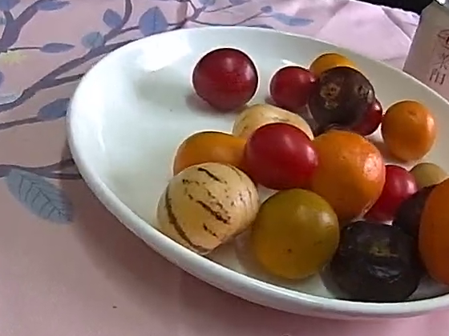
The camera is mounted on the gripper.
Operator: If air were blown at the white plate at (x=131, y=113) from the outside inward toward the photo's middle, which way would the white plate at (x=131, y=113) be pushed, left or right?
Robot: Right.
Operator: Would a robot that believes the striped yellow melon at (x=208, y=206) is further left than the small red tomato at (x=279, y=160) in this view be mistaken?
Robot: No.
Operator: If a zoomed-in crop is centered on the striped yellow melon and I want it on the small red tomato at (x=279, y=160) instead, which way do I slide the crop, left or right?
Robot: Right.
